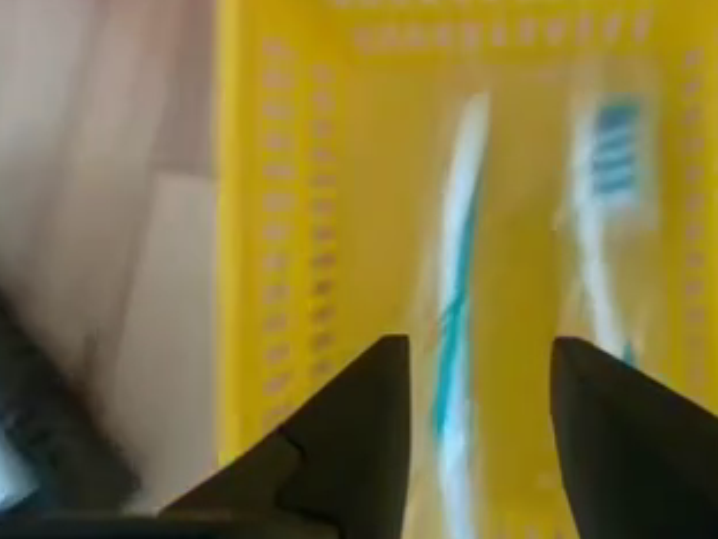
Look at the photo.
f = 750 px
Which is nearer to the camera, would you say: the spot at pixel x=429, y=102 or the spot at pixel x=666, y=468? It looks like the spot at pixel x=666, y=468 is nearer.
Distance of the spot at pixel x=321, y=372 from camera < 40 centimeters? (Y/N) Y
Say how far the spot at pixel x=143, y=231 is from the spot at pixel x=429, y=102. Roughly 9.2 centimeters in a straight line.
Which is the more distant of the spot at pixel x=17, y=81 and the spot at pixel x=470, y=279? The spot at pixel x=17, y=81 is deeper.
